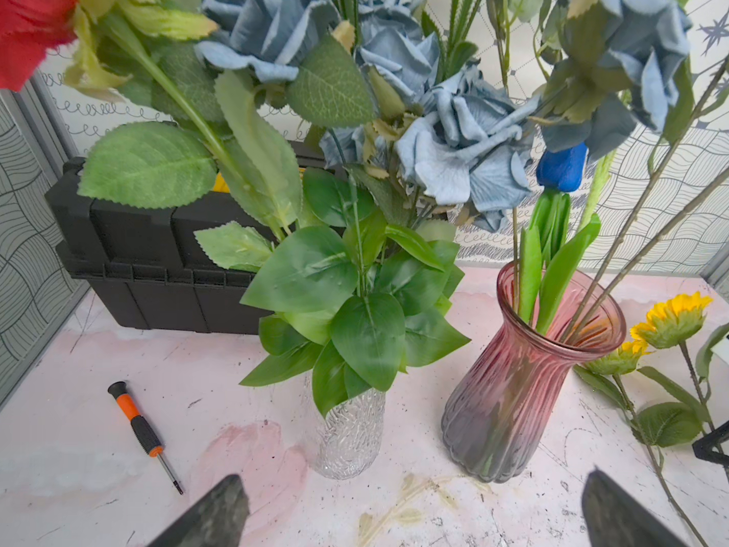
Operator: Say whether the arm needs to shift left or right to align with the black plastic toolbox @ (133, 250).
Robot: The black plastic toolbox @ (133, 250)? left.
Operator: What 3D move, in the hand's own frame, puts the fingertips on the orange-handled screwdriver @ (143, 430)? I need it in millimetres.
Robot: Move 272 mm to the left, 179 mm down and 189 mm forward.
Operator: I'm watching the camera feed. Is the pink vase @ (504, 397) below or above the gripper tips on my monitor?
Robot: In the picture, the pink vase @ (504, 397) is above the gripper tips.
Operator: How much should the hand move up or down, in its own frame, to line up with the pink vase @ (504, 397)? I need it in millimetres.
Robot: The TCP, moving up or down in the gripper's own frame to center on the pink vase @ (504, 397), needs to go 119 mm down.
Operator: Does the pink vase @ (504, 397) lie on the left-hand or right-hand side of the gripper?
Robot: From what I can see, right.
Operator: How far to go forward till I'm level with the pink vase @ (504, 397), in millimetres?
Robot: 169 mm forward.
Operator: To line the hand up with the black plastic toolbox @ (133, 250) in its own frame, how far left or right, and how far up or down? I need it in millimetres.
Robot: The in-plane displacement from the gripper axis to the black plastic toolbox @ (133, 250) amounts to 285 mm to the left and 29 mm down.
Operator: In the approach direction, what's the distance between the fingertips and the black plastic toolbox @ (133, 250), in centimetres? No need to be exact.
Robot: About 27 cm.
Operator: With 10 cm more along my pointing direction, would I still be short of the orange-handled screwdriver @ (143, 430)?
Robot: yep
